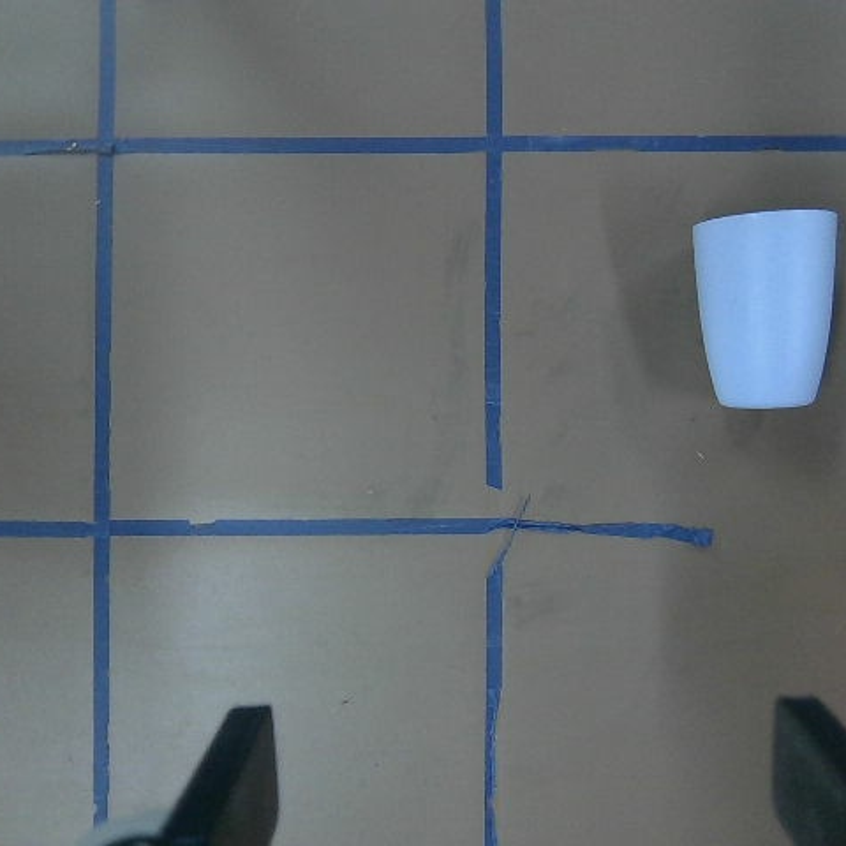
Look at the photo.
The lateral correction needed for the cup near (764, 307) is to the right.
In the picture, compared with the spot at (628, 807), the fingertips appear higher.
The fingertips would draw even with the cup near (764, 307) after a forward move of 303 millimetres.
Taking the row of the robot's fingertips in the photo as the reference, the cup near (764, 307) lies above it.
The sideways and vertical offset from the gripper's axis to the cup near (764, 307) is 154 millimetres to the right and 92 millimetres up.
